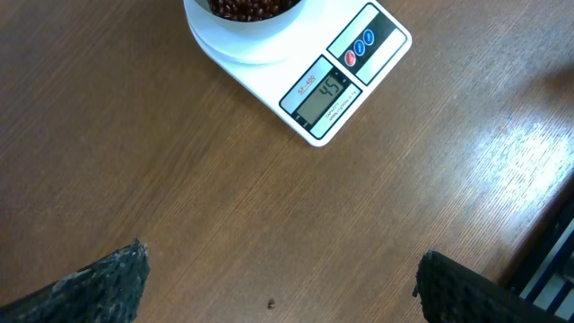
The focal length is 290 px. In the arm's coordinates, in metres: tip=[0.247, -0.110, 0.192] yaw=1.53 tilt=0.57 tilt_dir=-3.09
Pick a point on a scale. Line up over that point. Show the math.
Scale: pixel (311, 59)
Spot straight below the gripper: (297, 217)
Error right in the picture: about 0.013 m
Error up in the picture: about 0.156 m
Picture right, in the arm's axes = (cos(yaw), sin(yaw)) = (cos(1.53), sin(1.53)) = (0.041, 0.999)
Picture up, in the arm's axes = (-sin(yaw), cos(yaw)) = (-0.999, 0.041)
Move = error right * picture right + error up * picture up = 0.013 * (0.041, 0.999) + 0.156 * (-0.999, 0.041) = (-0.155, 0.019) m
Goal = tip + move = (0.247, -0.110) + (-0.155, 0.019) = (0.092, -0.091) m
Length of the move = sqrt((-0.155)^2 + 0.019^2) = 0.156 m
Lined up before the move (within 0.02 m)? 0.156 >= 0.02, so no
